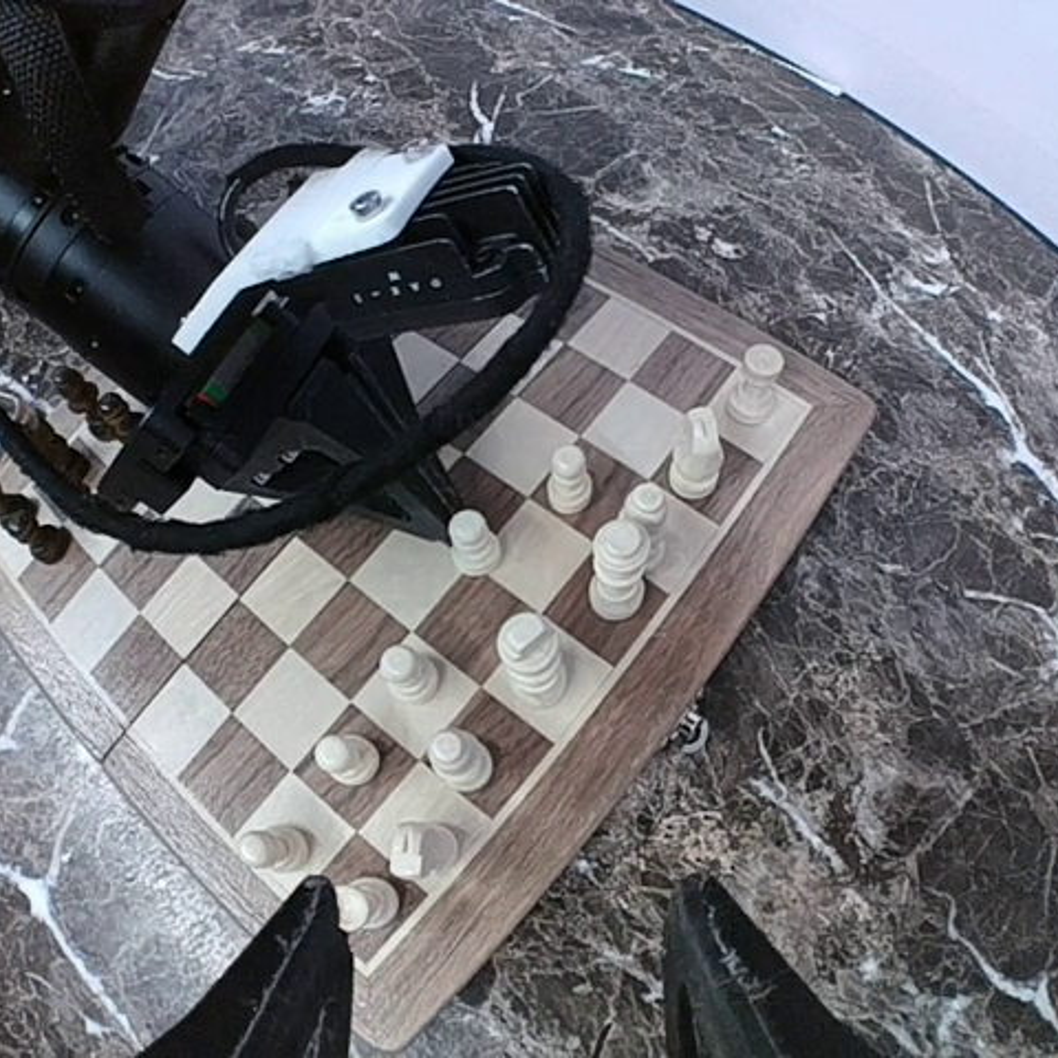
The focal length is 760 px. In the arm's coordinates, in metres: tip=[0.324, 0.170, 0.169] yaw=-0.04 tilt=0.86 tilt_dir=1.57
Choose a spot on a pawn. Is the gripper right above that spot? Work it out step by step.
Pawn: at (351, 759)
Spot straight below the gripper: (526, 875)
Gap right in the picture: about -0.052 m
Gap up in the picture: about 0.034 m
Picture right, in the arm's axes = (cos(yaw), sin(yaw)) = (cos(-0.04), sin(-0.04)) = (0.999, -0.040)
Picture up, in the arm's axes = (-sin(yaw), cos(yaw)) = (0.040, 0.999)
Move = gap right * picture right + gap up * picture up = -0.052 * (0.999, -0.040) + 0.034 * (0.040, 0.999) = (-0.051, 0.036) m
Target = tip + move = (0.324, 0.170) + (-0.051, 0.036) = (0.273, 0.206) m
Distance to move = sqrt((-0.051)^2 + 0.036^2) = 0.062 m
Lined up (within 0.02 m)? 0.062 >= 0.02, so no
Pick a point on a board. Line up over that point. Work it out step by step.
Board: at (203, 673)
Spot straight below the gripper: (526, 875)
Gap right in the picture: about -0.113 m
Gap up in the picture: about 0.064 m
Picture right, in the arm's axes = (cos(yaw), sin(yaw)) = (cos(-0.04), sin(-0.04)) = (0.999, -0.040)
Picture up, in the arm's axes = (-sin(yaw), cos(yaw)) = (0.040, 0.999)
Move = gap right * picture right + gap up * picture up = -0.113 * (0.999, -0.040) + 0.064 * (0.040, 0.999) = (-0.110, 0.068) m
Target = tip + move = (0.324, 0.170) + (-0.110, 0.068) = (0.214, 0.238) m
Distance to move = sqrt((-0.110)^2 + 0.068^2) = 0.129 m
Lined up before the move (within 0.02 m)? 0.129 >= 0.02, so no
